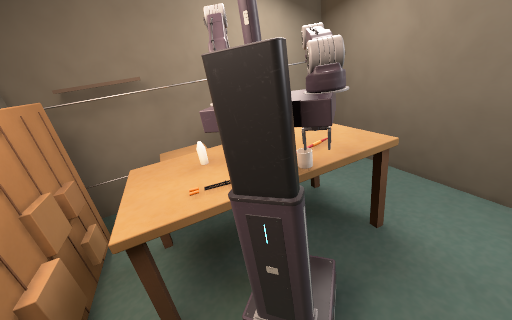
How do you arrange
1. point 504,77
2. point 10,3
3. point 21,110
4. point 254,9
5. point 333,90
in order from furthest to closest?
1. point 10,3
2. point 504,77
3. point 21,110
4. point 333,90
5. point 254,9

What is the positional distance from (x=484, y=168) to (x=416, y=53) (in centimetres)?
111.1

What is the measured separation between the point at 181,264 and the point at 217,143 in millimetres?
1485

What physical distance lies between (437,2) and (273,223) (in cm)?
222.4

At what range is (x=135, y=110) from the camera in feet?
7.540

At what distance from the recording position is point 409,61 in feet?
6.640

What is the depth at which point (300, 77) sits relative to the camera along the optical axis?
295.6 cm

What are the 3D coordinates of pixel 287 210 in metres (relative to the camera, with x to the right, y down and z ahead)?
(0.097, 0.156, 0.676)

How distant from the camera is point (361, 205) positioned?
1.981 m

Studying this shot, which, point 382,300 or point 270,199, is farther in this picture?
point 382,300

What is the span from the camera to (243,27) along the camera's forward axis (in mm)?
613

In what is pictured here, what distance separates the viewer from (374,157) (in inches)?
59.95

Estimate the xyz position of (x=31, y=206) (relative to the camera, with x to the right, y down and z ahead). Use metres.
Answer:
(-1.218, 0.252, 1.188)

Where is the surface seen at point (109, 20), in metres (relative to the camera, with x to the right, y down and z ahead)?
(-1.341, -1.277, 2.003)

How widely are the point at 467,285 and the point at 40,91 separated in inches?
135.81

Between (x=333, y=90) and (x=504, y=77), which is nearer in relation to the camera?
(x=333, y=90)

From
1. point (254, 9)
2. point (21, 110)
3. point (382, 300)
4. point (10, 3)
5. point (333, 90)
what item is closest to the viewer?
point (254, 9)

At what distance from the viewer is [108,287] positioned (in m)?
1.589

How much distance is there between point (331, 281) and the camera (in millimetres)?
1106

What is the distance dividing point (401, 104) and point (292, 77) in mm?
1321

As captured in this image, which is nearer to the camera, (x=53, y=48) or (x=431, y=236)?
(x=431, y=236)

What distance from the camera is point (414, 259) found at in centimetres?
141.1

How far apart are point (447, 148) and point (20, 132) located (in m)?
3.185
